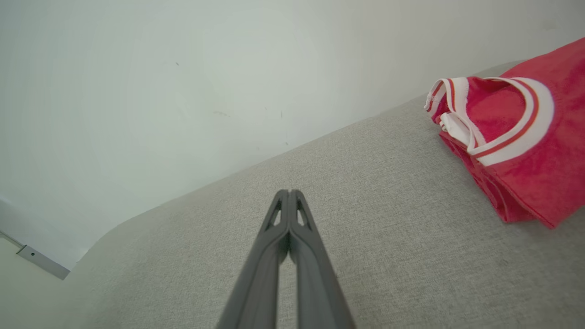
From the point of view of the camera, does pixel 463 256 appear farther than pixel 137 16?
No

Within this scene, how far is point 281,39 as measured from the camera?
54.9 centimetres

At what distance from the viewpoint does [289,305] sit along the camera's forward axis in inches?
7.44

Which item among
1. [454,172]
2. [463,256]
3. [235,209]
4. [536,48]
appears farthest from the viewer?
[536,48]

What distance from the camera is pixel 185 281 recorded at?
0.269m

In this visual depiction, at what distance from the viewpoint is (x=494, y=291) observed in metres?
0.135

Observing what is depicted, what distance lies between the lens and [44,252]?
1.090m

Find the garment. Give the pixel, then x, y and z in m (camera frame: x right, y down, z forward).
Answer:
(516, 136), at (0.161, -0.033, 0.155)

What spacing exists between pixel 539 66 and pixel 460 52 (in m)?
0.458

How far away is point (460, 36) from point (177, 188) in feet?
3.155

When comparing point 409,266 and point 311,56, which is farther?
point 311,56

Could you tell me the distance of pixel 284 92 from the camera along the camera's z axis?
619 mm

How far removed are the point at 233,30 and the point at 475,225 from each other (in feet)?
2.026

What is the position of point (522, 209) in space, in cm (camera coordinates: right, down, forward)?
(16.4, 1.9, 15.2)

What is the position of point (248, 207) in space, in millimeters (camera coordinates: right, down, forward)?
(-63, 35, 327)

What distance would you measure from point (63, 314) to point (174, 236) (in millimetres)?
238

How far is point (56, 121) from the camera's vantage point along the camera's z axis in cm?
69.2

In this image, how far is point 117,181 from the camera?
0.818m
